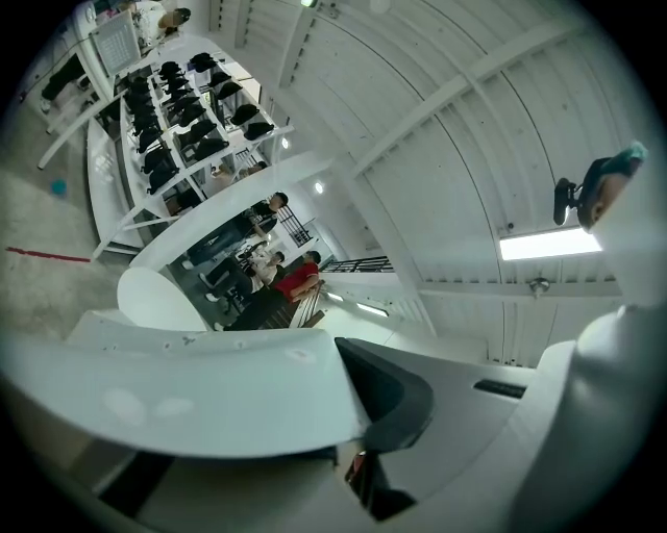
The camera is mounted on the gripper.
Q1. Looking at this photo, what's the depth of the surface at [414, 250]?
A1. Maybe 88.8 in.

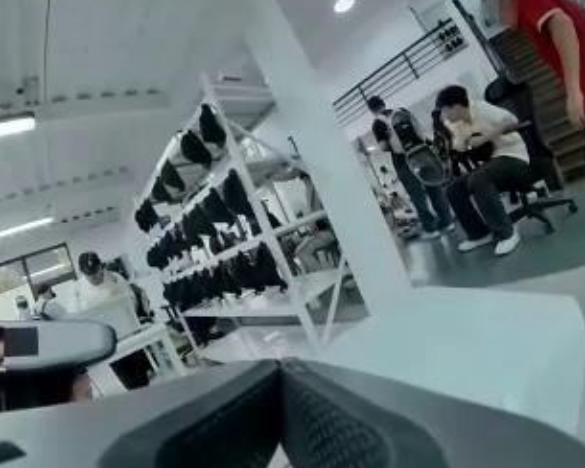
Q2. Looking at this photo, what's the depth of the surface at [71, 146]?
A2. Maybe 116.9 in.

